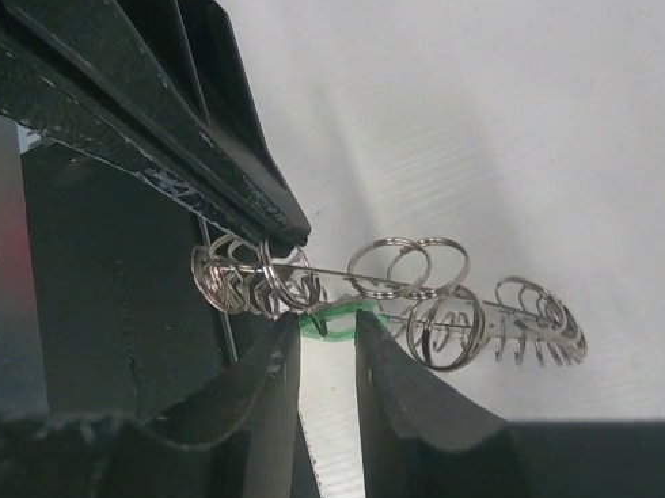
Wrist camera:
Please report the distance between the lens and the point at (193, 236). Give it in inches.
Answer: roughly 13.4 inches
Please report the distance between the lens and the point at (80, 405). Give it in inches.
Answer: roughly 13.2 inches
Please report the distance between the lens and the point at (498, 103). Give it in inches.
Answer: roughly 11.8 inches
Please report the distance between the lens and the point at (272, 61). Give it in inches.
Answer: roughly 14.0 inches
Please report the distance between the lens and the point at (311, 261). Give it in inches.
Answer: roughly 12.3 inches
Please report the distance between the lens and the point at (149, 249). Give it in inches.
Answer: roughly 13.7 inches
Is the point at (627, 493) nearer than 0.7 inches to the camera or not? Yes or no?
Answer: no
